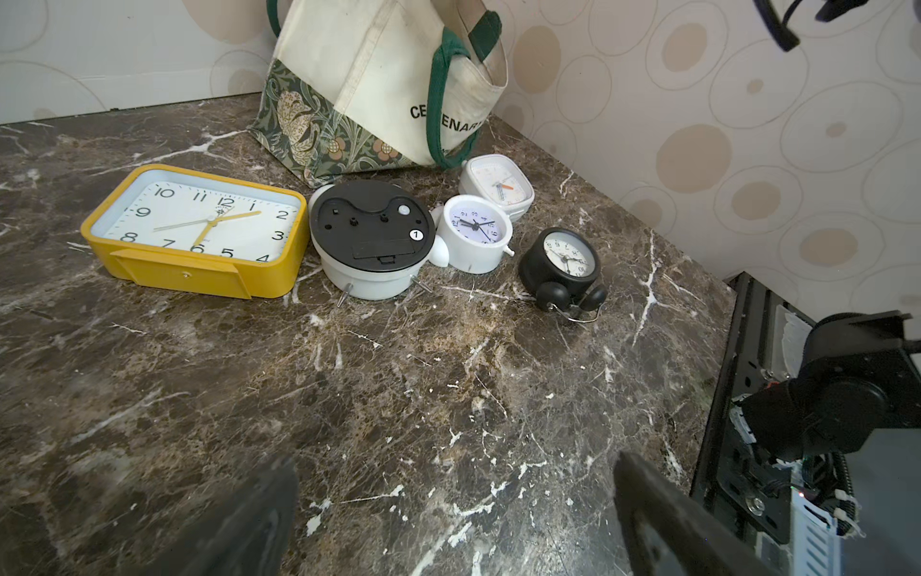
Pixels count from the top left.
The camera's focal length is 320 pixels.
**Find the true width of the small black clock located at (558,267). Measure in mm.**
About 99mm.

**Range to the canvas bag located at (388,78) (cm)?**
Roughly 35cm from the viewpoint.

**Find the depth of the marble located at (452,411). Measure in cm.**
I'd say 28cm.

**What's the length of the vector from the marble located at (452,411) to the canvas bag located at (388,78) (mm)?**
Around 327mm, point to point.

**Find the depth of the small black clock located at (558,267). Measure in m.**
Its depth is about 0.36m.

